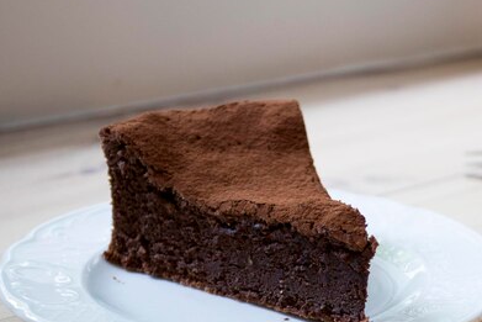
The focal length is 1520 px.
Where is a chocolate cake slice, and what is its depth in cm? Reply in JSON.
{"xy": [236, 211], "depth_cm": 57.0}
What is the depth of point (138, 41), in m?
0.931
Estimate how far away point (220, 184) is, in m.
0.586
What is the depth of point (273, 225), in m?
0.563
